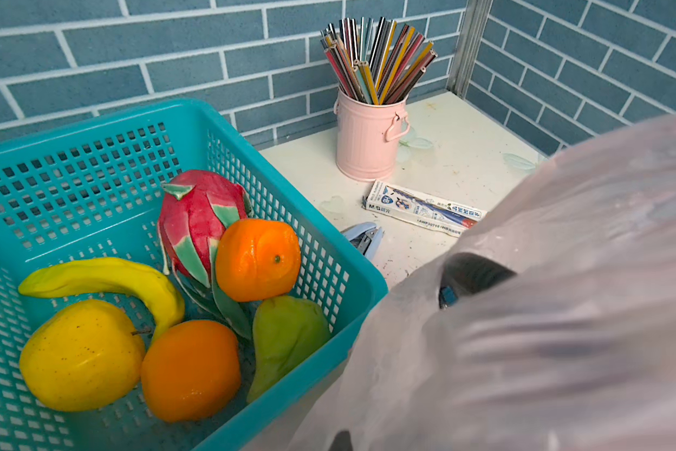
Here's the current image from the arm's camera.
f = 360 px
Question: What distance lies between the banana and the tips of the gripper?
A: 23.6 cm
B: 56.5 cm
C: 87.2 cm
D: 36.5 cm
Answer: D

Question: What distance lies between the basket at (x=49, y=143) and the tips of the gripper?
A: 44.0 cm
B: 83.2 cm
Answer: A

